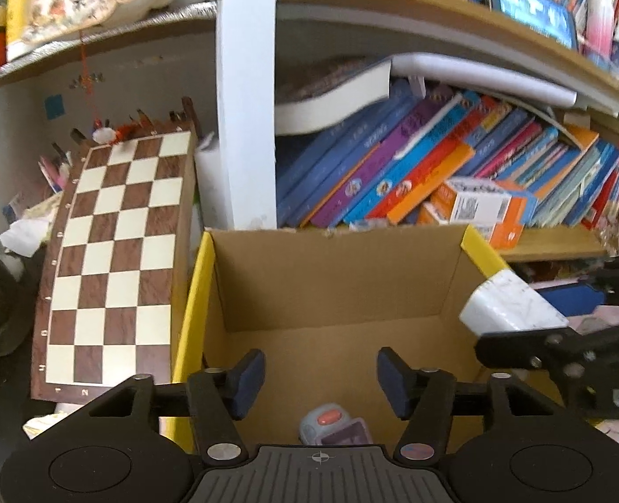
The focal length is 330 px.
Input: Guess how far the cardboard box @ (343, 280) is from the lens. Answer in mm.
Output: About 299 mm from the camera.
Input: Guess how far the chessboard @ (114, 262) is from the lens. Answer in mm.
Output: About 249 mm from the camera.
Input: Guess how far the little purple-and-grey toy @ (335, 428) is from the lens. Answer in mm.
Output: About 194 mm from the camera.
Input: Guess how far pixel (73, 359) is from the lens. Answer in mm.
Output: About 208 mm from the camera.
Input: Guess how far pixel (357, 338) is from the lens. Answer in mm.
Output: About 319 mm from the camera.
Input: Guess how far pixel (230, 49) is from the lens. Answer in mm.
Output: About 209 mm from the camera.
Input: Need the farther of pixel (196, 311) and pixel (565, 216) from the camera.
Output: Pixel (565, 216) is the more distant one.
